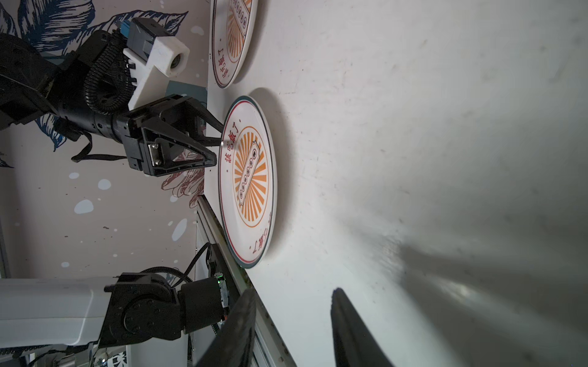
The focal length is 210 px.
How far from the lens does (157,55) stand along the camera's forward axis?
0.684 feet

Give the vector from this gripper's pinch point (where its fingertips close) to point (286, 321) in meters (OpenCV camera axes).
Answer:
(-0.005, 0.072, 0.097)

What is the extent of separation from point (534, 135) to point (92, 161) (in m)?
0.63

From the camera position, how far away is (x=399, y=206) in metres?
0.10

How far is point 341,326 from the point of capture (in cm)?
7.4

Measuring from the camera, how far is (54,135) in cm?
40.6

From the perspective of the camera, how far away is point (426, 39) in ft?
0.28

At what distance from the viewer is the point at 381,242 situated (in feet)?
0.35

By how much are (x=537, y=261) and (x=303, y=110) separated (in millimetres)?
137

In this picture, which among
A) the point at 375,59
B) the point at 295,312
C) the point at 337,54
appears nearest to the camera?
the point at 375,59

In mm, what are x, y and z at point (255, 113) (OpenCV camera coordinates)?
(-37, -62, 205)

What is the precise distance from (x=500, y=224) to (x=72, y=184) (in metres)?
0.65

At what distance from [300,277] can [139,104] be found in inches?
9.90

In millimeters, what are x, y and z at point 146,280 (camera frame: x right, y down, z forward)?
(-193, 124, 272)

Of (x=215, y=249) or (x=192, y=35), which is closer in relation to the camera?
(x=215, y=249)

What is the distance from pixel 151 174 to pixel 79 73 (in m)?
0.15

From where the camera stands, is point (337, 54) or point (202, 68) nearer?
point (337, 54)

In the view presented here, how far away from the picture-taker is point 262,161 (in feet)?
0.68

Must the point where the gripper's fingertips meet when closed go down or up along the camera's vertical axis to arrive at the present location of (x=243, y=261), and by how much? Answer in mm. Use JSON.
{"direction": "down", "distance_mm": 35}

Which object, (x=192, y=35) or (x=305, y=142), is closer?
(x=305, y=142)

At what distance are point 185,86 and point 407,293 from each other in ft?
1.87

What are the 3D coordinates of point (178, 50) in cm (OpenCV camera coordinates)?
(-11.9, -12.7, 21.4)

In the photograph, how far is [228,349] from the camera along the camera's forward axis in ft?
0.20

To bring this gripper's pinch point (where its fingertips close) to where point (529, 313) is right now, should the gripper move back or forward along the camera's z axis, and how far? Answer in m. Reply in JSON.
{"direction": "back", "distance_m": 0.029}

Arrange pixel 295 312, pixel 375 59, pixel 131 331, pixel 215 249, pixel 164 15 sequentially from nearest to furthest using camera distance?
pixel 375 59 → pixel 295 312 → pixel 131 331 → pixel 215 249 → pixel 164 15

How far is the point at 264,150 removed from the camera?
0.20m

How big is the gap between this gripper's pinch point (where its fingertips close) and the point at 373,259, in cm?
4.9
